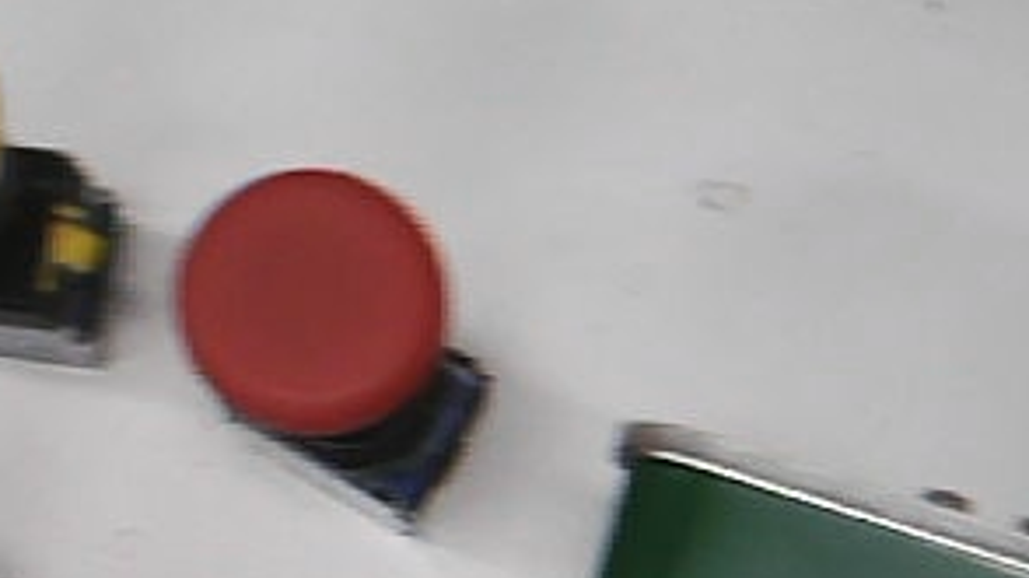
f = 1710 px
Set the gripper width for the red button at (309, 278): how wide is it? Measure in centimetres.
3.9 cm

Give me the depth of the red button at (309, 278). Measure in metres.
0.239 m

